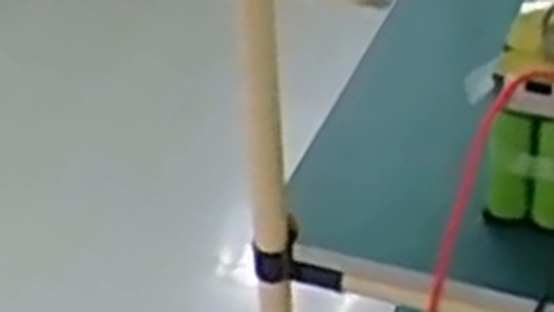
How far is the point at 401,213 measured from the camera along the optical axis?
126.9 centimetres

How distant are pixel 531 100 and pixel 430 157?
0.955 feet

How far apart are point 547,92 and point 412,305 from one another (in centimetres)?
20.1

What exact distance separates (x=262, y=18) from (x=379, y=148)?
38.8 cm

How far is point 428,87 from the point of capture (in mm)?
1295

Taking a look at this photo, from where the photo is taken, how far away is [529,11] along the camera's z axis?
1.04 metres

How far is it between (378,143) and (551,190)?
0.28 m

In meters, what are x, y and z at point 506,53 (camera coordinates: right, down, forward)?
(0.170, -0.077, 0.989)

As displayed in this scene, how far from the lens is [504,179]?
1.04 m

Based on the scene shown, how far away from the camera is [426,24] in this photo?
1.37 m

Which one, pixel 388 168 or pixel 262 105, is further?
pixel 388 168

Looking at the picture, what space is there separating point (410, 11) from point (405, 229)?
25.2 cm

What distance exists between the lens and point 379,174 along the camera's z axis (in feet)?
4.16

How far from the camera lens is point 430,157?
1.26 m

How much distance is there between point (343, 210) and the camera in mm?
1270

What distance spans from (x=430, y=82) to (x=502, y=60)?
12.16 inches

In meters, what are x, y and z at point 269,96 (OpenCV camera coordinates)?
(-0.005, -0.044, 0.969)

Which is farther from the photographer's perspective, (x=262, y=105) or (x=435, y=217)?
(x=435, y=217)

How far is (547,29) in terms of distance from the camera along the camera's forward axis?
103.3cm

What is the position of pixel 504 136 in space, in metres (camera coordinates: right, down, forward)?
(0.171, -0.015, 1.006)

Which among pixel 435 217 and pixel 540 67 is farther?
pixel 435 217
